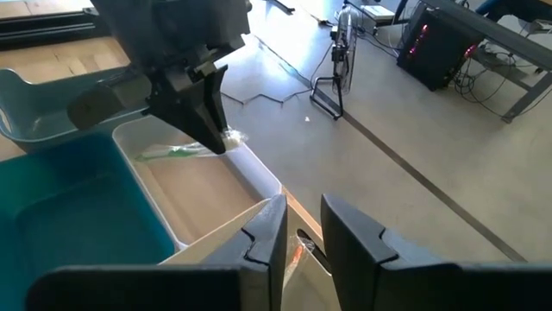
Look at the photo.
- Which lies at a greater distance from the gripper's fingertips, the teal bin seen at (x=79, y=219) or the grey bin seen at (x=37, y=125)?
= grey bin
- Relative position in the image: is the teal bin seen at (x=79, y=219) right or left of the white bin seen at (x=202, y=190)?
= left
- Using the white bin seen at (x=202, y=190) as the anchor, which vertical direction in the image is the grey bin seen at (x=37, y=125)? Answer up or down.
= up
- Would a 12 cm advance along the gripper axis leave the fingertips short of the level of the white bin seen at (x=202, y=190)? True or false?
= true
